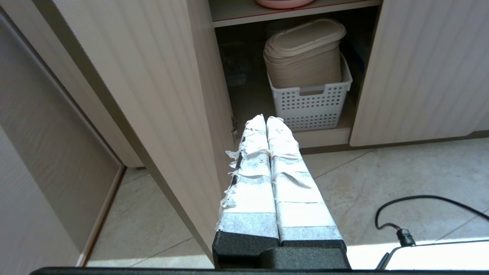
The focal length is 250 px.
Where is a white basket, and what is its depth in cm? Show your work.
Location: (308, 105)
Edges: (276, 109), (350, 87)
Span in pixels = √((350 - 276)² + (109 - 87)²) = 77 px
Real span ≈ 24.2 cm
Depth = focal length · real span / span in pixels = 250 · 24.2 / 77 = 78.6 cm
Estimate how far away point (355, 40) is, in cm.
89.1
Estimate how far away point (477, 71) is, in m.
0.662
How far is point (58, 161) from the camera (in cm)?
68.0
